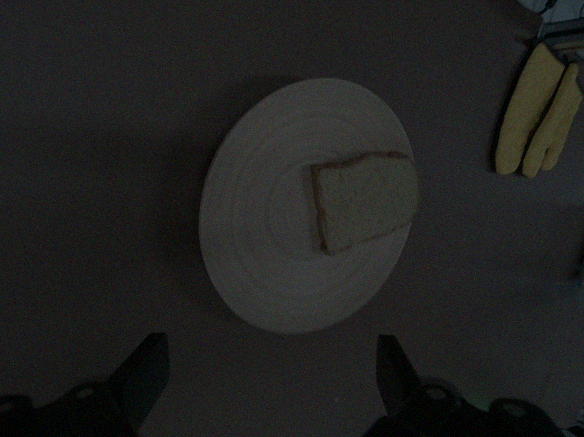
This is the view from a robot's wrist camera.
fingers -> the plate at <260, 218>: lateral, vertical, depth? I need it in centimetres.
3.0 cm left, 4.5 cm up and 24.9 cm forward
